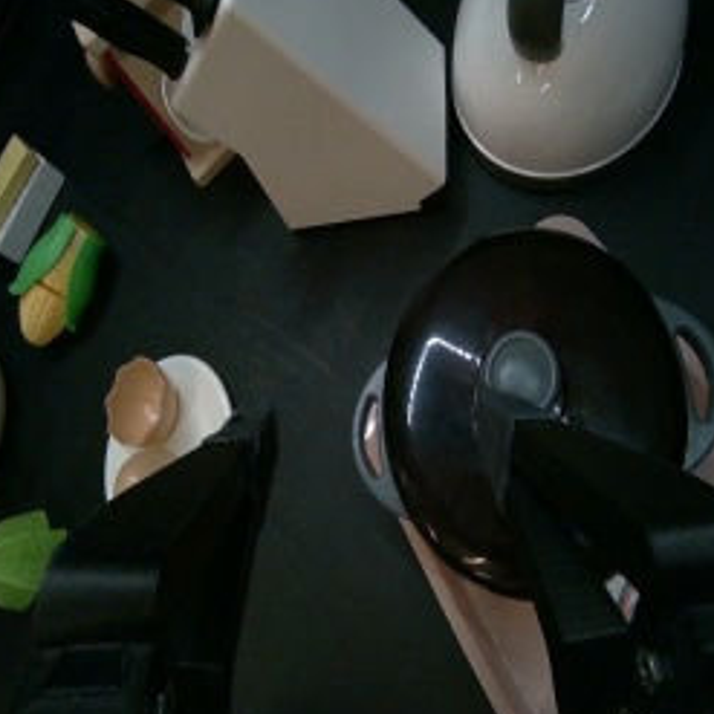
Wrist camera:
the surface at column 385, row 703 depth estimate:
224 mm.
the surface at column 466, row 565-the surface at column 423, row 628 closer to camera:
The surface at column 466, row 565.
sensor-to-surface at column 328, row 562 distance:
250 mm.
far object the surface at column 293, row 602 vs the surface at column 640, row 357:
The surface at column 293, row 602.
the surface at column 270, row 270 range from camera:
312 mm.
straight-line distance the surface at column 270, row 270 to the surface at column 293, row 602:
161 mm.
